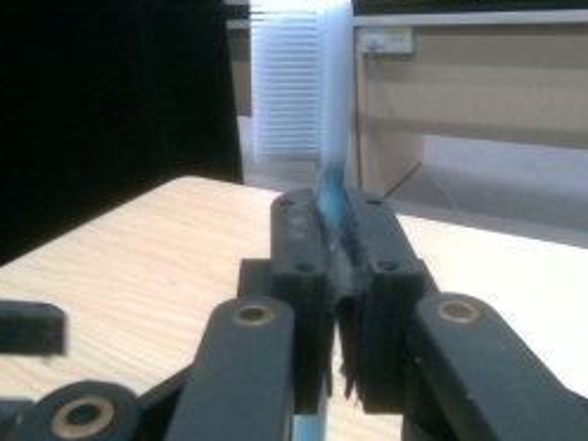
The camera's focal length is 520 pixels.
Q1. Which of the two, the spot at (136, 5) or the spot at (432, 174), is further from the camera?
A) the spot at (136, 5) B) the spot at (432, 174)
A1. B)

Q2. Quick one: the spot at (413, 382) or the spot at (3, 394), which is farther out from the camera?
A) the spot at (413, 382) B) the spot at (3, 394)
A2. B)

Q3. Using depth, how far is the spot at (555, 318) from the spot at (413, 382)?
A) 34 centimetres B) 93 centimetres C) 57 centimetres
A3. A)

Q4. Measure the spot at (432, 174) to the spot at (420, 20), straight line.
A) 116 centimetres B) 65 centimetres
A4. A)

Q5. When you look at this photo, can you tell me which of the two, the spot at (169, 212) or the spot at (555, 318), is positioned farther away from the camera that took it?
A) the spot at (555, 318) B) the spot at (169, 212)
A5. B)

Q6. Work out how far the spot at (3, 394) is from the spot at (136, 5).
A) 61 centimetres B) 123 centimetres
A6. B)

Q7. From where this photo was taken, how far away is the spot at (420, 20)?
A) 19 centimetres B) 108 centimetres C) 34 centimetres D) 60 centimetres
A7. B)

